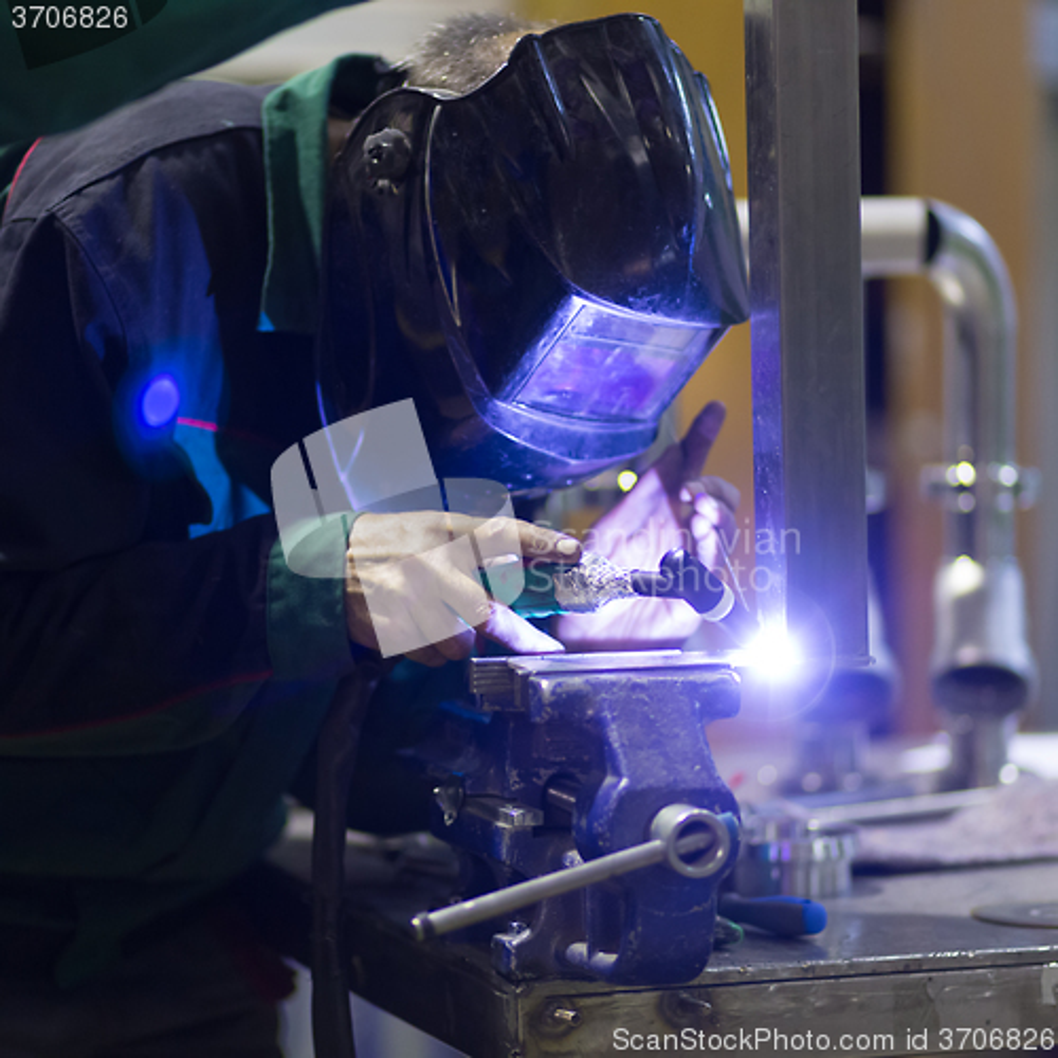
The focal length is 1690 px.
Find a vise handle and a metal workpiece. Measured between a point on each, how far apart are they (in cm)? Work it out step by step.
Vise handle: pixel (665, 843), depth ≈ 93.0 cm
Metal workpiece: pixel (794, 860), depth ≈ 122.2 cm
Offset in the image plane ≈ 13.4 cm
Depth offset = 122.2 − 93.0 = 29.2 cm
Straight-line distance = √(offset in the image plane² + depth offset²) = √(13.4² + 29.2²) = 32.1 cm
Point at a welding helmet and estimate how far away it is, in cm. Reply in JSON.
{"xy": [534, 257], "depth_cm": 111.9}
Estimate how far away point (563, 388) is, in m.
1.159
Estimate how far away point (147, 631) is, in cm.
110.9
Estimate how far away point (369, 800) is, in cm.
136.5
